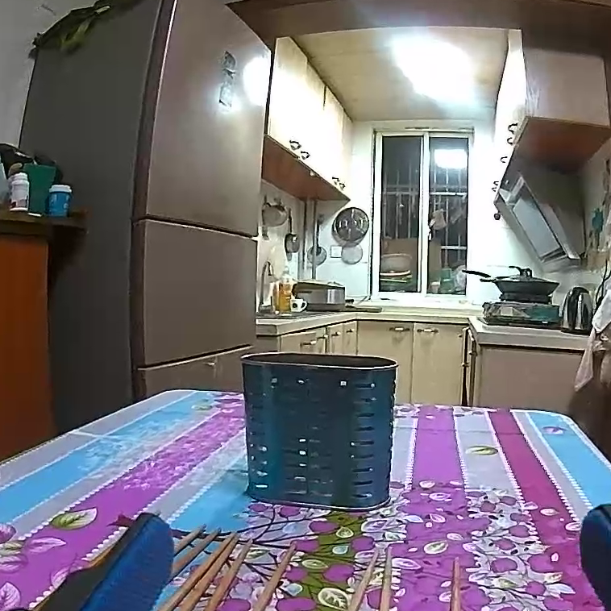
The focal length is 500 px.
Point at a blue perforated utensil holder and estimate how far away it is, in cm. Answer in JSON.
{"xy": [317, 415], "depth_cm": 45.2}
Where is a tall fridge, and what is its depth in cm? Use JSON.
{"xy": [152, 120], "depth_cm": 96.4}
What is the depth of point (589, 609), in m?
0.301
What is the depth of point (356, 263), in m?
3.775
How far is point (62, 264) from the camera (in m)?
1.094
